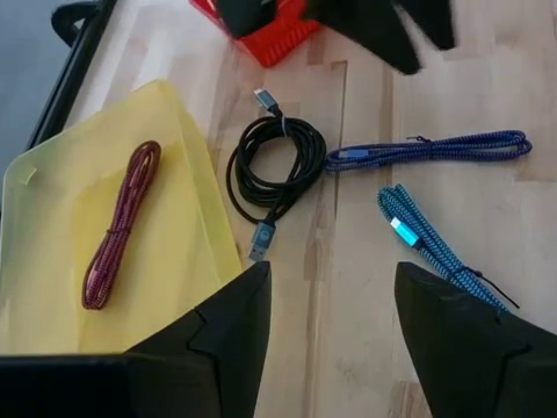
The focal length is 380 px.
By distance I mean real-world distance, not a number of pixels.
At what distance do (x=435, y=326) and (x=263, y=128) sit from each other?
29.1 cm

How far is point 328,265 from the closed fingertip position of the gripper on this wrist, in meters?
0.18

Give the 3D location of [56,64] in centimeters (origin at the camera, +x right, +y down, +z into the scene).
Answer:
(-136.3, -88.9, 238.1)

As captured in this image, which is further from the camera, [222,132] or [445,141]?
[222,132]

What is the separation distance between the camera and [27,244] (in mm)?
360

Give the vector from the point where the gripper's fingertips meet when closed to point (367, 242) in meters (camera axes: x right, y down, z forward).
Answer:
(0.052, 0.005, 0.176)

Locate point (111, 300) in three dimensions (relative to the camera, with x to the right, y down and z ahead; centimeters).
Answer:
(-15.1, 8.3, 34.9)

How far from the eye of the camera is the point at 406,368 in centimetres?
24.0

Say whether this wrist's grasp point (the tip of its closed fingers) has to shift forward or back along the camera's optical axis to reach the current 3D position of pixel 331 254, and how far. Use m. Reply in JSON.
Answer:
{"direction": "forward", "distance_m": 0.182}

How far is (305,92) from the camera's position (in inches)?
14.50

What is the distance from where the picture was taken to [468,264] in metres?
0.25

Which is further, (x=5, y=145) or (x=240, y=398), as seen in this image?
(x=5, y=145)

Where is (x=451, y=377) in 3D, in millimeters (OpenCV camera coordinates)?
(35, 34, 73)

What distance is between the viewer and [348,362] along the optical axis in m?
0.25

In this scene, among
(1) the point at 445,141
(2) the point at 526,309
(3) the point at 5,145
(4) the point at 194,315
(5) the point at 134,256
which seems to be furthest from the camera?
(3) the point at 5,145

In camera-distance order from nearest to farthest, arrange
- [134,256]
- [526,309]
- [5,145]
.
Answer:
[526,309]
[134,256]
[5,145]

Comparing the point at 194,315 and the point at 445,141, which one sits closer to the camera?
the point at 194,315

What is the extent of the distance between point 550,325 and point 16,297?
15.72 inches

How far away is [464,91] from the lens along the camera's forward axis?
1.005 ft

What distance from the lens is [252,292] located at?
84 mm

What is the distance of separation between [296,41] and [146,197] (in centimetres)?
22.4

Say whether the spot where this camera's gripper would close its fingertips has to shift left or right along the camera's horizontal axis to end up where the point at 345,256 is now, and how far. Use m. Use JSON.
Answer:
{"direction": "right", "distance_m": 0.035}

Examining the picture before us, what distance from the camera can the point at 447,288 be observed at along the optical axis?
0.08 m

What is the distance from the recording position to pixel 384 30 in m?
0.21

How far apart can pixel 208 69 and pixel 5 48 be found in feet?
10.02

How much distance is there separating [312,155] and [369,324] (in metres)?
0.14

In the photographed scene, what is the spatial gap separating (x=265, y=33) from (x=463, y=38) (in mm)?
185
